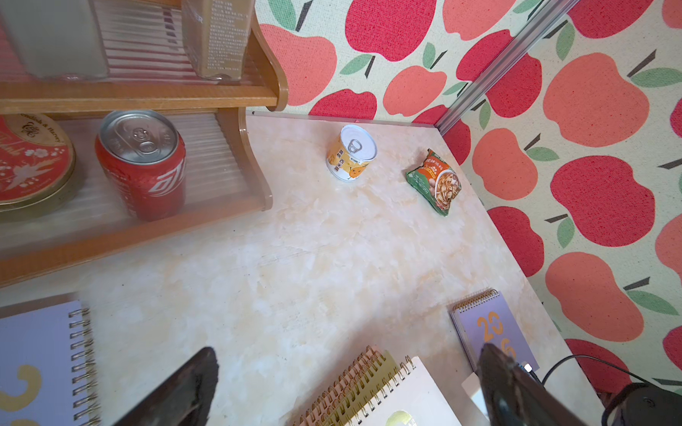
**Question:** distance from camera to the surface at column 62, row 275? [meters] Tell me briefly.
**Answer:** Maybe 0.246 m.

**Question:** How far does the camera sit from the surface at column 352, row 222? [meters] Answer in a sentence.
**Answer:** That's 0.438 m.

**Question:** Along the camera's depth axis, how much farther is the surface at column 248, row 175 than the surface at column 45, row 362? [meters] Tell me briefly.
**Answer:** 0.154 m behind.

